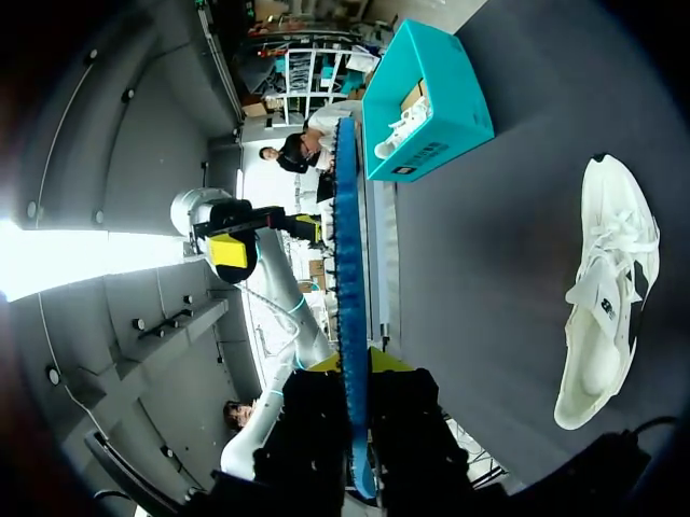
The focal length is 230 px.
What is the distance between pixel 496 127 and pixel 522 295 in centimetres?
29.8

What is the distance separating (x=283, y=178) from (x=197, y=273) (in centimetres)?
265.4

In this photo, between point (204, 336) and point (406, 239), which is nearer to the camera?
point (406, 239)

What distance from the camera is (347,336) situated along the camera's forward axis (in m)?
0.06

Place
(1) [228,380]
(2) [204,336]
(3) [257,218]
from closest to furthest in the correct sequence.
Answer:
(3) [257,218], (2) [204,336], (1) [228,380]

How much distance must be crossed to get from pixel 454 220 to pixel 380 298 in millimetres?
799

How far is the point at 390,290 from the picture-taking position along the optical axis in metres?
0.90

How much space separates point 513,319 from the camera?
1.048ft

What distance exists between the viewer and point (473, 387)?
1.355 ft

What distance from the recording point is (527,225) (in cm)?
28.2

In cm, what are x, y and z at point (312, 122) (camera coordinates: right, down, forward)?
(-35.2, -100.8, 134.4)

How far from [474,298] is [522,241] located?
16.8 centimetres

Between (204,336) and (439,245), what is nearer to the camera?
(439,245)

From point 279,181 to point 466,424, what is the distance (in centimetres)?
488.4

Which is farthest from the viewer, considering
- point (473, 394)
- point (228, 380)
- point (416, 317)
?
point (228, 380)

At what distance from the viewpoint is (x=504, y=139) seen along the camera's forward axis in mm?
291

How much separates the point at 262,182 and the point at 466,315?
4.84m

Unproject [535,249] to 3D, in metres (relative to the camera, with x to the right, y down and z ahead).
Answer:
(0.265, -0.024, 0.272)

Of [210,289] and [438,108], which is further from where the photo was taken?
[210,289]

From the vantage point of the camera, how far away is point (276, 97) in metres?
2.91

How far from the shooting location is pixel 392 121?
2.050ft

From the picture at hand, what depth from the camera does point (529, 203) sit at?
0.27 metres

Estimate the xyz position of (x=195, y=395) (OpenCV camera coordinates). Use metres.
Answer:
(-2.996, 2.361, 2.738)
